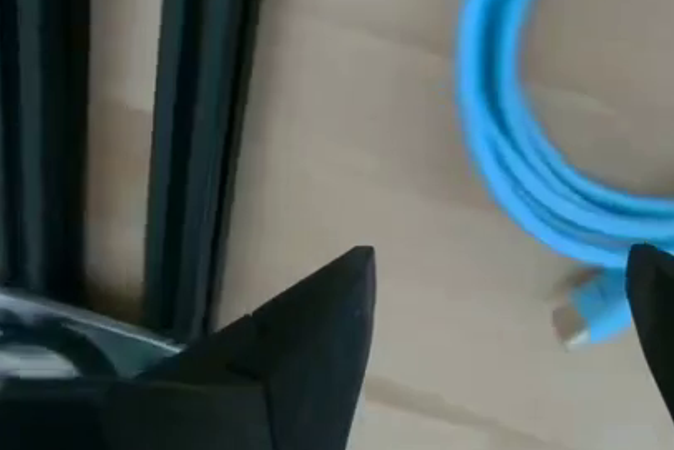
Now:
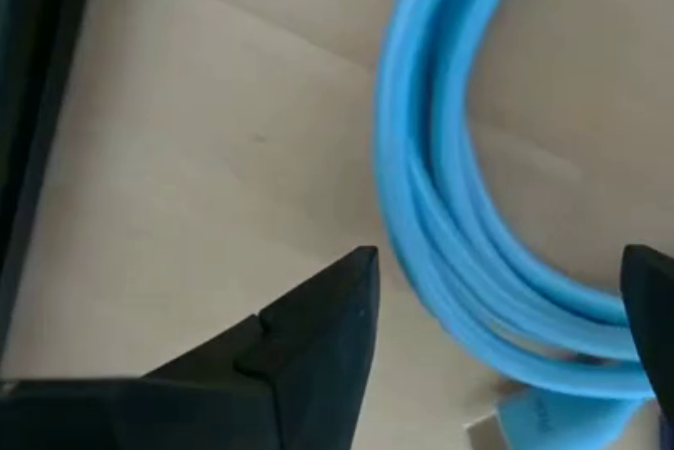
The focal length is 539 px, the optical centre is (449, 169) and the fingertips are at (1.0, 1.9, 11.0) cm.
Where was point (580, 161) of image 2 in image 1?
[609, 98]
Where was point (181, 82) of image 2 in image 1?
[321, 87]
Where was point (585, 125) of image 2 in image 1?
[610, 72]
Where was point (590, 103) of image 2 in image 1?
[612, 56]
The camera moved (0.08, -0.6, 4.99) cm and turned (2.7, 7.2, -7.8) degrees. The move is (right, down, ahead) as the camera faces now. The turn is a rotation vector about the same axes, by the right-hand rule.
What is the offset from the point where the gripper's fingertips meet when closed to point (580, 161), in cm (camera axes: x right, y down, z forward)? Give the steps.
Same point in image 1: (609, 98)
Lens distortion: small
Corrected for the turn = (609, 98) rotated by (-2.7, -7.2, 7.8) degrees = (543, 142)
Disparity in x = 543 − 580 = -37 px
Pixels from centre = 543 − 449 = 94 px
Depth = (focal length × move right − pixels from centre × move ahead) / disparity = (539 × 0.08 − 94 × 4.99) / (-37) = (43.12 − 469.06) / (-37) = -425.94 / (-37) = 11.5 cm
Right of the camera = (x − centre x) × depth / focal length = (580 − 449) × 11.5 / 539 = 2.8 cm
Down from the camera = (y − centre y) × depth / focal length = (161 − 169) × 11.5 / 539 = -0.2 cm
Offset = (right, down, depth) − fingertips = (2.8, -0.2, 11.5) − (1.0, 1.9, 11.0) = (1.8, -2.1, 0.5) cm
Would closing now pinch that exact spot? maybe
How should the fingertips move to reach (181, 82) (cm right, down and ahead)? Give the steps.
Same point in image 1: (321, 87)
Lens distortion: small
Corrected for the turn = (321, 87) rotated by (-2.7, -7.2, 7.8) degrees = (259, 88)
Disparity in x = 259 − 181 = 78 px
Pixels from centre = 259 − 449 = -190 px
Depth = (focal length × move right − pixels from centre × move ahead) / disparity = (539 × 0.08 − (-190) × 4.99) / 78 = (43.12 − (-948.1)) / 78 = 991.22 / 78 = 12.7 cm
Right of the camera = (x − centre x) × depth / focal length = (181 − 449) × 12.7 / 539 = -6.3 cm
Down from the camera = (y − centre y) × depth / focal length = (82 − 169) × 12.7 / 539 = -2.0 cm
Offset = (right, down, depth) − fingertips = (-6.3, -2.0, 12.7) − (1.0, 1.9, 11.0) = (-7.3, -3.9, 1.7) cm
Would closing now pinch that exact spot? no
